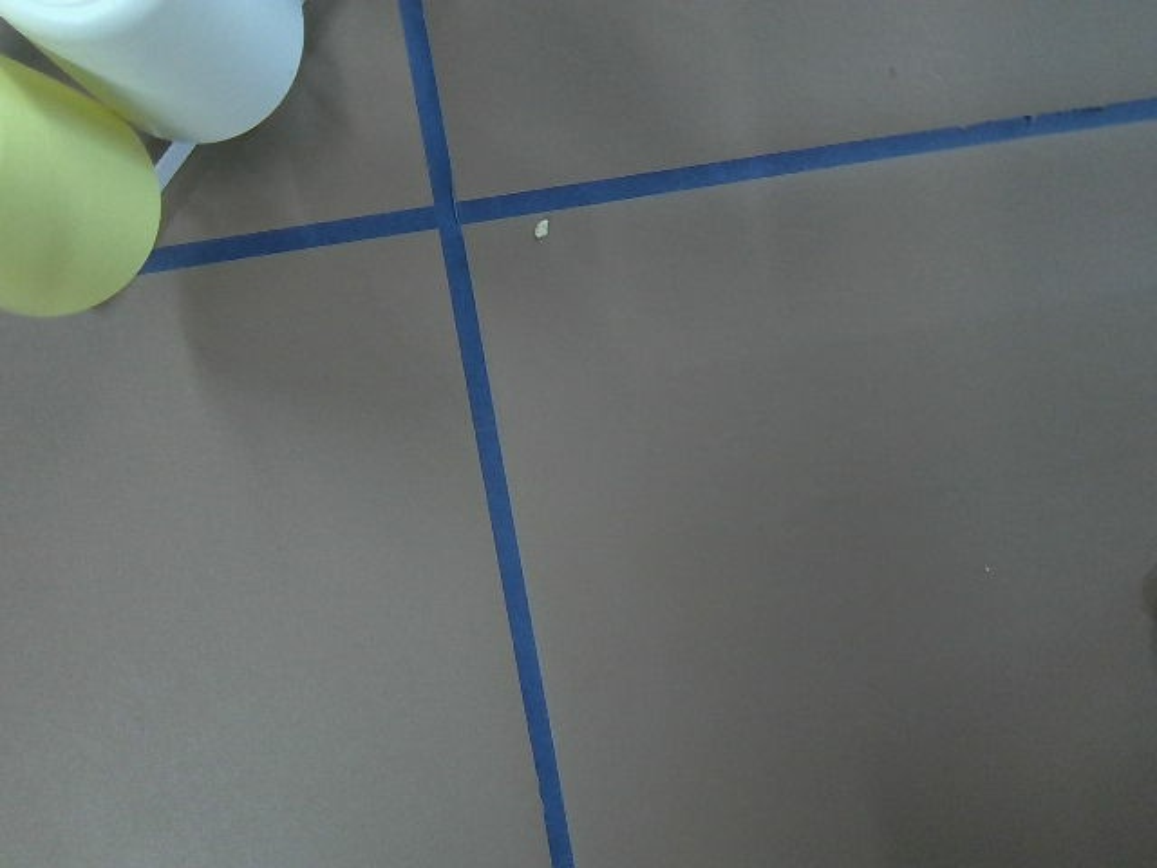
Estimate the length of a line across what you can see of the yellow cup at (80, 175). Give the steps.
True size ~ 6.6 cm
Endpoints: (80, 94), (80, 310)
Size in the image = 310 - 94 = 216 px
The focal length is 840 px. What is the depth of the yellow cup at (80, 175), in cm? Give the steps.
Distance from the camera = focal length * true size / size in the image = 840 * 6.6 / 216 = 25.7 cm
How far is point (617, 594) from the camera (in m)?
0.380
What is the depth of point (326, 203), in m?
0.360
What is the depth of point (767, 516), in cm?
38.4
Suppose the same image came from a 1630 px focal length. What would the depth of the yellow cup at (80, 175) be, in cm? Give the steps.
Distance from the camera = focal length * true size / size in the image = 1630 * 6.6 / 216 = 49.8 cm
